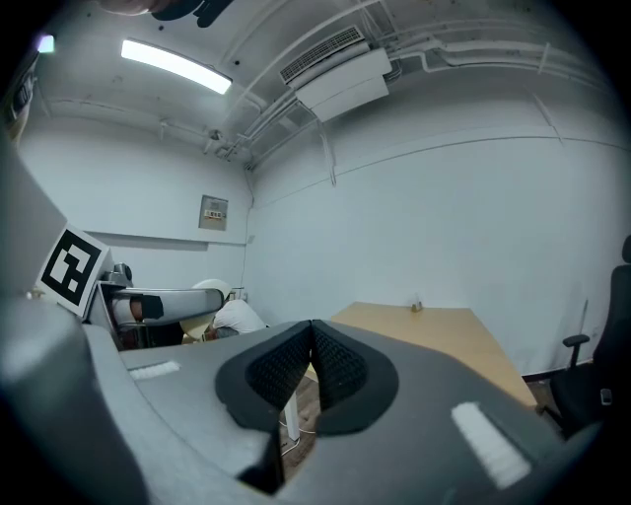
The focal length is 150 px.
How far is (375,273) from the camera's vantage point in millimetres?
1226

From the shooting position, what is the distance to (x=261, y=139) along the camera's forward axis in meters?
1.935

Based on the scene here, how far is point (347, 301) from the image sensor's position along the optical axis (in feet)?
4.470

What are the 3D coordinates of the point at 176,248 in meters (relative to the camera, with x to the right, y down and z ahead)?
(-1.901, -0.021, 1.627)

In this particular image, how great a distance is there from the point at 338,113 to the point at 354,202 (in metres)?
1.023

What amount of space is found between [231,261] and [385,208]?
2.282 meters

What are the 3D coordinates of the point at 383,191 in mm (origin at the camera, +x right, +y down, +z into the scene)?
(602, -512, 1208)

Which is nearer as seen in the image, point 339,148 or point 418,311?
point 418,311

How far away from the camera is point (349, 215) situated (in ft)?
4.591

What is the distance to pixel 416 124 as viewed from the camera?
0.999 metres

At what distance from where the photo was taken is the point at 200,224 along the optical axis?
72.19 inches

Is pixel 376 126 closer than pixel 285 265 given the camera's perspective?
Yes

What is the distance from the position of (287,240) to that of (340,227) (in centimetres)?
75.5

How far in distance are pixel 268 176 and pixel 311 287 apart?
1.867 m

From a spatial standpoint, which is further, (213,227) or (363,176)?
(213,227)

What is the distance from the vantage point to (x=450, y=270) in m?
0.873

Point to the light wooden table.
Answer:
(464, 335)

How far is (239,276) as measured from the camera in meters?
2.312
